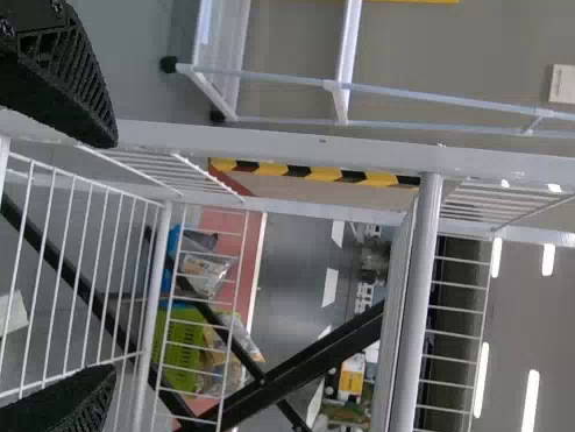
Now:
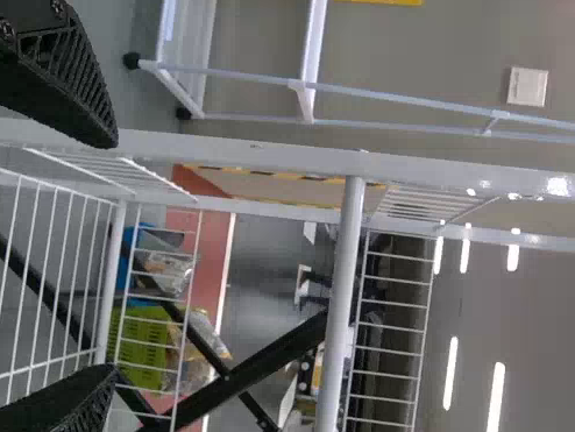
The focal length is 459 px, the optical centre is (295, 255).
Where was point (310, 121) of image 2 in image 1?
[344, 123]
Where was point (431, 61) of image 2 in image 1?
[468, 60]
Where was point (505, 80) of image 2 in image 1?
[547, 79]
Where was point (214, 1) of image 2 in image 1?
[248, 4]
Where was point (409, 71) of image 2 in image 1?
[445, 71]
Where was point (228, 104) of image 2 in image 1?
[262, 106]
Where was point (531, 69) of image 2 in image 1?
[574, 66]
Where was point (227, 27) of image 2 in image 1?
[261, 29]
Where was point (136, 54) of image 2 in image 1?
[174, 58]
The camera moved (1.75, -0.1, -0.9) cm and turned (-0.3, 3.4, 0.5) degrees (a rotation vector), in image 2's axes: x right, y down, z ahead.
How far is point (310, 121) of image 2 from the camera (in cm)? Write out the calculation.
Match in image 1: (344, 123)
Lens distortion: small
Corrected for the turn = (344, 123) rotated by (0.3, -3.4, -0.5) degrees = (315, 121)
Disparity in x = 315 − 310 = 5 px, too small to triangulate
Estimated depth ≈ 150.8 cm
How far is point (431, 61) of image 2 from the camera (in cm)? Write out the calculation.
Match in image 1: (468, 60)
Lens distortion: small
Corrected for the turn = (468, 60) rotated by (0.3, -3.4, -0.5) degrees = (436, 60)
Disparity in x = 436 − 431 = 5 px, too small to triangulate
Estimated depth ≈ 152.8 cm
